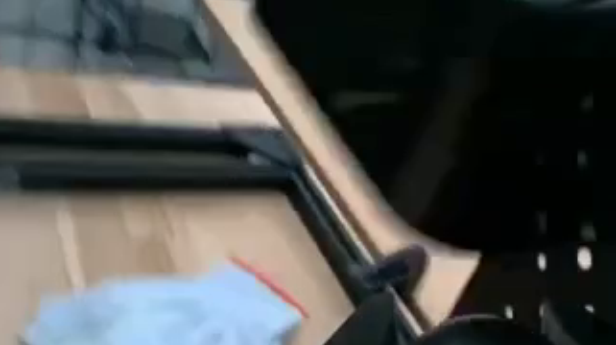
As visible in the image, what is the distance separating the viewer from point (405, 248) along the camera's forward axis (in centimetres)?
48.1

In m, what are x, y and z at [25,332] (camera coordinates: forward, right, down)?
(0.355, -0.148, 0.087)

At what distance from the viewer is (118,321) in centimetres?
36.4

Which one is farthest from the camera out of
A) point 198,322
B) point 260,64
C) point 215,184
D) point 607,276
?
point 260,64

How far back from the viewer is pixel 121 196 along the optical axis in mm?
476

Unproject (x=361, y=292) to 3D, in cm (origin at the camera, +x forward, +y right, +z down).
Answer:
(44.2, 3.9, 8.6)

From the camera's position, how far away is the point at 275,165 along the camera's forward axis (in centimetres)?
54.4

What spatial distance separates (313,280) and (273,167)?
124 millimetres

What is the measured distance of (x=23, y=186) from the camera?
45.9 centimetres

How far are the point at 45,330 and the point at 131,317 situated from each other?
43mm

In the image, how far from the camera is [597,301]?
0.608ft

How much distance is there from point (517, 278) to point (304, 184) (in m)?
0.326

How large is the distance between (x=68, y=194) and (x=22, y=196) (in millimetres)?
28

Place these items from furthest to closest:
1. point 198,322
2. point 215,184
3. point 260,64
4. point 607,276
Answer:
point 260,64, point 215,184, point 198,322, point 607,276

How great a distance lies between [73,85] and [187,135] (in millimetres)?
120

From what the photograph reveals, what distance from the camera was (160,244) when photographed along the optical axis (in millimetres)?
443

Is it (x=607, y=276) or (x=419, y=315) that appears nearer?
(x=607, y=276)

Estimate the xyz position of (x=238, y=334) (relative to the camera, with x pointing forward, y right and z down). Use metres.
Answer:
(0.375, -0.040, 0.097)

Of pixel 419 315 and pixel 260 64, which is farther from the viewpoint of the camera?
pixel 260 64

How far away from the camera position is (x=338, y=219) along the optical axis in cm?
50.5

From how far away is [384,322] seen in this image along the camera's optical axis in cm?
9.0

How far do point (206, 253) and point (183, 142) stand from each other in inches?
4.76
